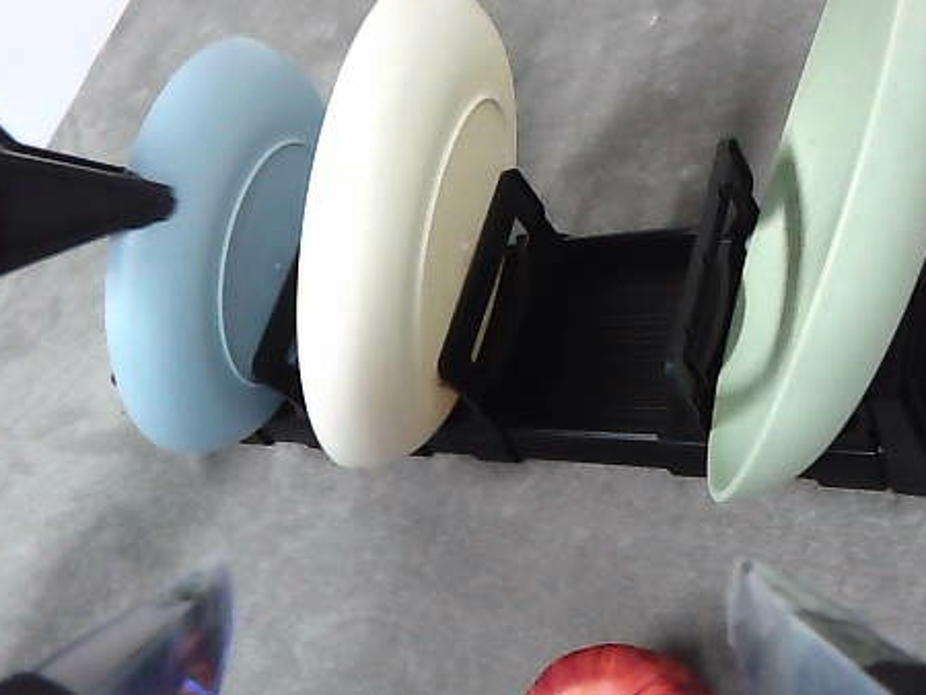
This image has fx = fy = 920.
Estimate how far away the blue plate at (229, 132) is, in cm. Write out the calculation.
Real size ≈ 18.9 cm
Edge pixels: (177, 448), (236, 39)
Size in the image = √((236 - 177)² + (448 - 39)²) = 413 px
Distance = focal length · real size / size in the image = 920 · 18.9 / 413 = 42.1 cm
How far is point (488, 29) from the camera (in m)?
0.360
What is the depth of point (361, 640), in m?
0.431
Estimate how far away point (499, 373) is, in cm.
42.0
